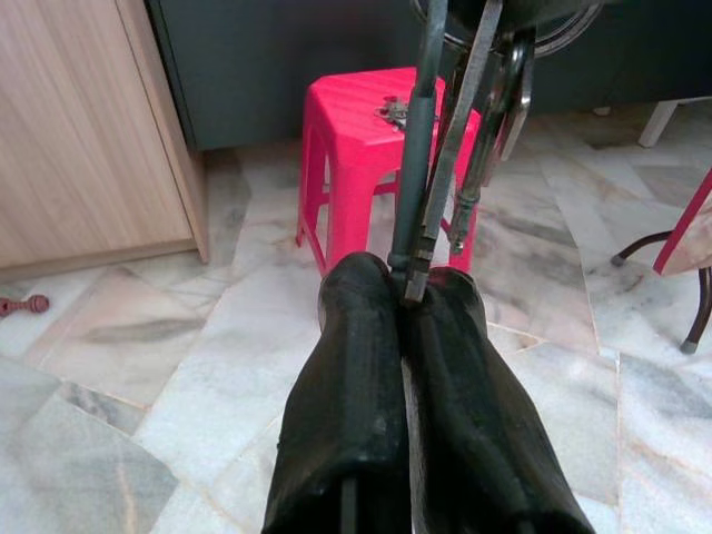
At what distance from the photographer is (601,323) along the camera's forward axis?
1025mm

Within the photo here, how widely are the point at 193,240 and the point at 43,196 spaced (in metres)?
0.309

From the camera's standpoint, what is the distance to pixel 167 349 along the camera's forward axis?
37.22 inches

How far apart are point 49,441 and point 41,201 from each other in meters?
0.460

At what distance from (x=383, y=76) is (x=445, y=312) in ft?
2.893

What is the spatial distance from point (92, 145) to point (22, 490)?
24.14 inches

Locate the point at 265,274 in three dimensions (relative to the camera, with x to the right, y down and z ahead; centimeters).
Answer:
(-22.5, 2.9, 110.1)

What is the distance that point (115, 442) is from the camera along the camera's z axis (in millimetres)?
809

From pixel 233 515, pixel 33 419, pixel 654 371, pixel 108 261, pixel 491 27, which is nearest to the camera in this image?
pixel 491 27

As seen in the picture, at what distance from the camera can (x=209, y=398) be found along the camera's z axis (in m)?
0.872

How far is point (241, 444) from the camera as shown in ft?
2.660

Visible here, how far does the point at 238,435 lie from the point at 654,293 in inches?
39.80

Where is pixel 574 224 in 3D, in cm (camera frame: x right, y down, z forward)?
(60.9, -10.6, 126.7)

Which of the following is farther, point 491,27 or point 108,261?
point 108,261

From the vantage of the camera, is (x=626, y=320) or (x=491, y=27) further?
(x=626, y=320)

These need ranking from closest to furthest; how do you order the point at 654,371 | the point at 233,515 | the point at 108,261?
the point at 233,515
the point at 654,371
the point at 108,261

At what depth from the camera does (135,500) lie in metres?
0.742

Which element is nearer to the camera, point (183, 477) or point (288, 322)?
point (183, 477)

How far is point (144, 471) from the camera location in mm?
775

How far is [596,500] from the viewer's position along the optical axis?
761mm

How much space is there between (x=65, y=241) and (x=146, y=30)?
477mm

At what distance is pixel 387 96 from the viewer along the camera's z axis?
2.675 feet

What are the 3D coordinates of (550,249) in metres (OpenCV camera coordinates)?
(0.508, -0.032, 1.192)
